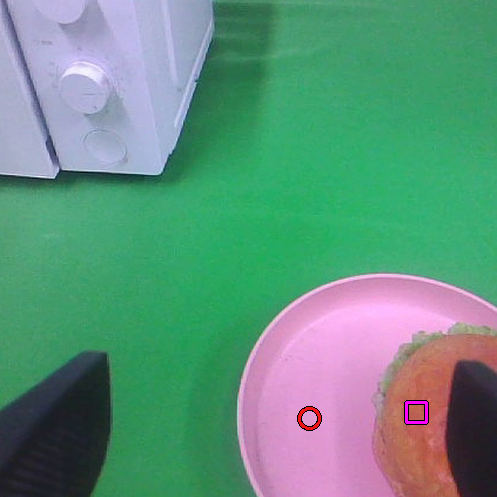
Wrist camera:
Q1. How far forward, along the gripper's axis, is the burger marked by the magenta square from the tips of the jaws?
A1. approximately 131 mm

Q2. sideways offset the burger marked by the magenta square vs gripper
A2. right: 65 mm

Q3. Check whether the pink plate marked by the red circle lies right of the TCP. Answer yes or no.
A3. yes

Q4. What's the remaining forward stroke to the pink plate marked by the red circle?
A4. approximately 195 mm

